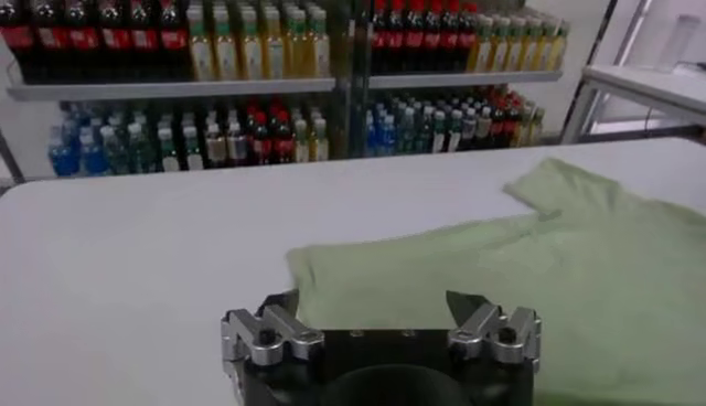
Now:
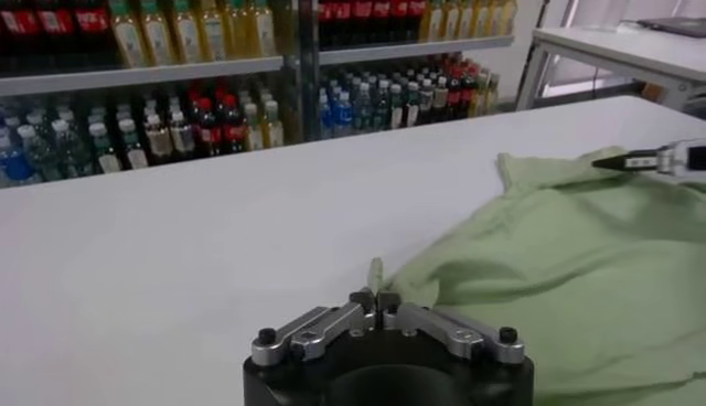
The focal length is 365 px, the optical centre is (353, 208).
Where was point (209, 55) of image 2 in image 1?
[268, 74]
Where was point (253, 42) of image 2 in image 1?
[309, 64]
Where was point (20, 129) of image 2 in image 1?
[102, 129]
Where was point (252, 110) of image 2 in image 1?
[301, 126]
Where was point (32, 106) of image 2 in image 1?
[113, 110]
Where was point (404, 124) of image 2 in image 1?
[445, 149]
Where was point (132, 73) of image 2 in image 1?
[200, 86]
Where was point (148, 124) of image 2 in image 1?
[208, 132]
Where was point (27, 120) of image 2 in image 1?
[108, 122]
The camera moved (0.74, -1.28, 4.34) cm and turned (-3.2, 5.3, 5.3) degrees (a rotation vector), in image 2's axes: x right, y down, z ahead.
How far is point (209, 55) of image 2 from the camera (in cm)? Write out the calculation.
In image 1: (268, 74)
Lens distortion: small
Corrected for the turn = (268, 74) rotated by (3.2, -5.3, -5.3) degrees = (215, 57)
Shift in x = 215 − 209 = 6 px, too small to triangulate
Depth by eye ≈ 104.6 cm
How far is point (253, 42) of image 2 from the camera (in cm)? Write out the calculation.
In image 1: (309, 64)
Lens distortion: small
Corrected for the turn = (309, 64) rotated by (3.2, -5.3, -5.3) degrees = (258, 44)
Shift in x = 258 − 253 = 5 px, too small to triangulate
Depth by eye ≈ 108.3 cm
